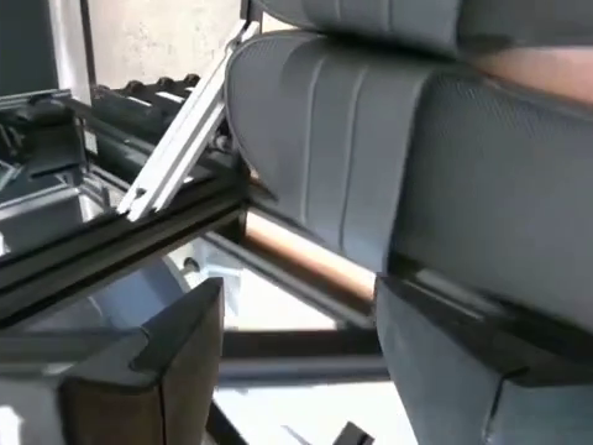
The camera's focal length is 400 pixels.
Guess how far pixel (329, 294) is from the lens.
approximately 10.2in
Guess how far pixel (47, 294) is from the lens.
approximately 7.0in
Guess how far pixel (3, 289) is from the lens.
approximately 6.6in
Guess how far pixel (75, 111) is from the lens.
approximately 15.1in
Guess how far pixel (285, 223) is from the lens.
approximately 10.6in
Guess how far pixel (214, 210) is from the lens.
approximately 10.2in
